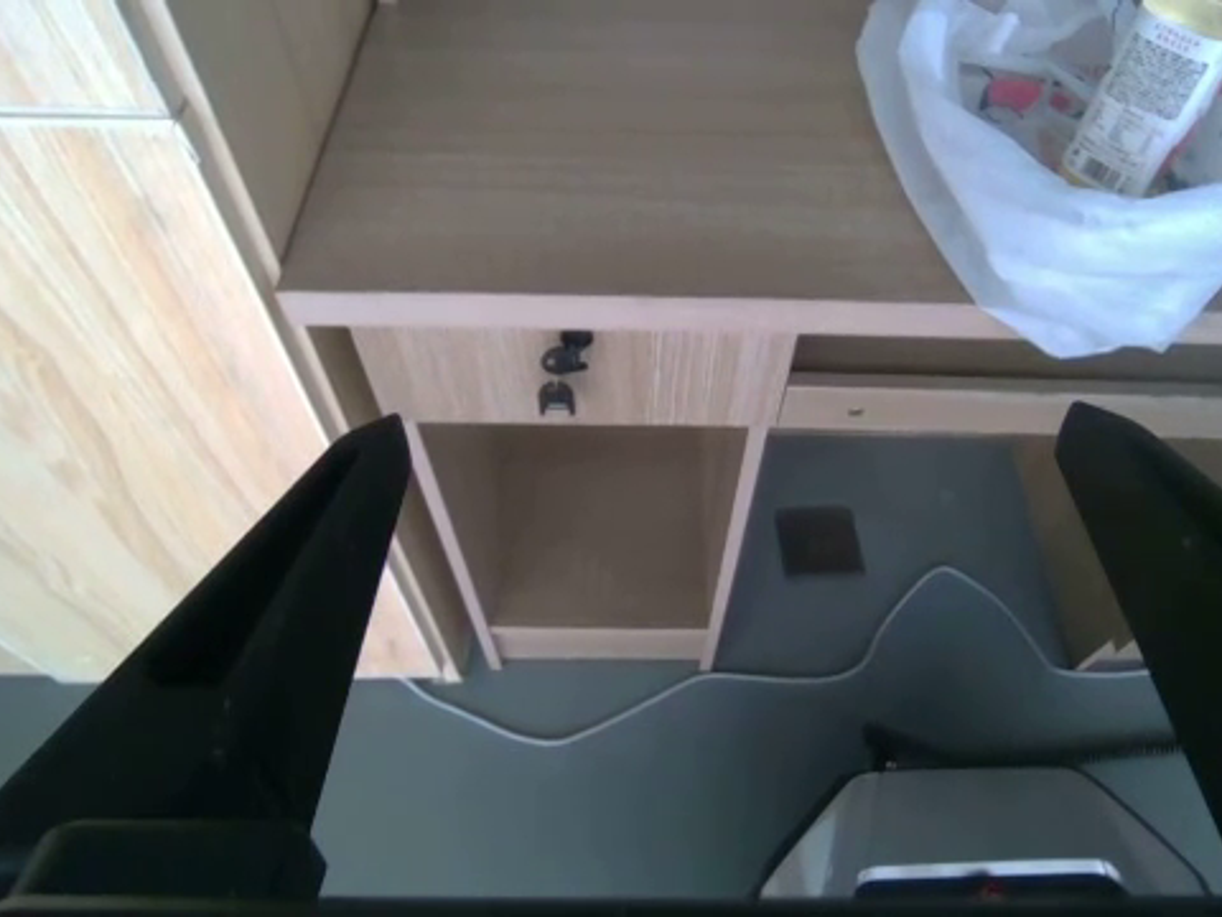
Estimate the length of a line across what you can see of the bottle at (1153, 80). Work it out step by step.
Actual size ≈ 6.3 cm
Edges: (1115, 56), (1204, 112)
Apparent size = √((1204 − 1115)² + (112 − 56)²) = 105 px
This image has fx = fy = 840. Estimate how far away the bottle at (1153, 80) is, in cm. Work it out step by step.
Depth = focal length × actual size / apparent size = 840 × 6.3 / 105 = 50.4 cm
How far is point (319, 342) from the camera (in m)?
0.56
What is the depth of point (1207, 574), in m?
0.10
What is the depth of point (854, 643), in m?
1.16
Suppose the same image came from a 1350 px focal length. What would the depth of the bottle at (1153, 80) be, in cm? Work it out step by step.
Depth = focal length × actual size / apparent size = 1350 × 6.3 / 105 = 81.0 cm
